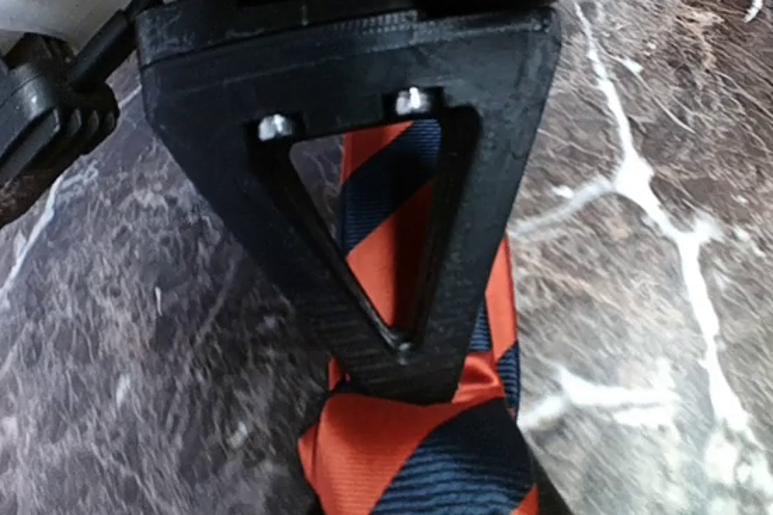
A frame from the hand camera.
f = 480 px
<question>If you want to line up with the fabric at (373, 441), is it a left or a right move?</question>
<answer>left</answer>
